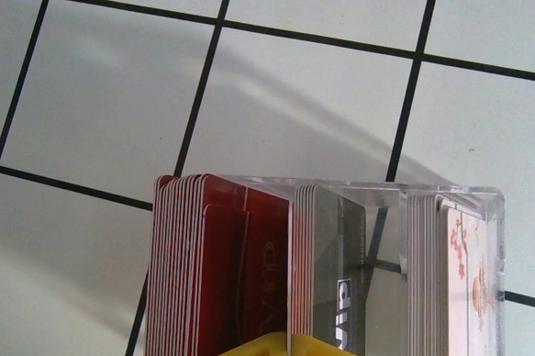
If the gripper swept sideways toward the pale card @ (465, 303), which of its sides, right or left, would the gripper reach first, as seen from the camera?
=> left
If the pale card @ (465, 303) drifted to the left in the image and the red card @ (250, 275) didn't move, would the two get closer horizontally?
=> yes
